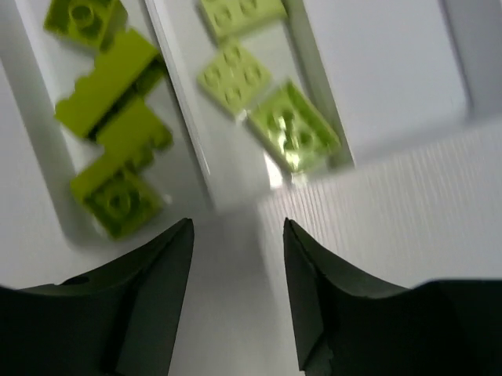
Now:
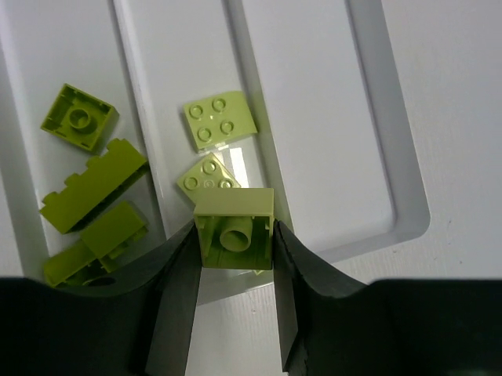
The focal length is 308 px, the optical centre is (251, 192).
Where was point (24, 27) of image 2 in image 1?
out of view
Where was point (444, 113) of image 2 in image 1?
out of view
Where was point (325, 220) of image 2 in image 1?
[379, 116]
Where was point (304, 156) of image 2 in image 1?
[348, 39]
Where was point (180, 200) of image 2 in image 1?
[206, 105]
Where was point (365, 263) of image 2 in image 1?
[431, 166]
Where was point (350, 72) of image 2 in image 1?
out of view
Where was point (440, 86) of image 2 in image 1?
out of view
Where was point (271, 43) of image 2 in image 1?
out of view
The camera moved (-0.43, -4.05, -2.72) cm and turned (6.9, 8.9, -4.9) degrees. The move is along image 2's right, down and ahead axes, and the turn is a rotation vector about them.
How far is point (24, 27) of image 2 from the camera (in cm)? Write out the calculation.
Same point in image 1: out of view, so can't triangulate
Depth by eye ~ 20.2 cm
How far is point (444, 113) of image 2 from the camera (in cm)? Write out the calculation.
Same point in image 1: out of view, so can't triangulate
Depth by eye ~ 27.2 cm
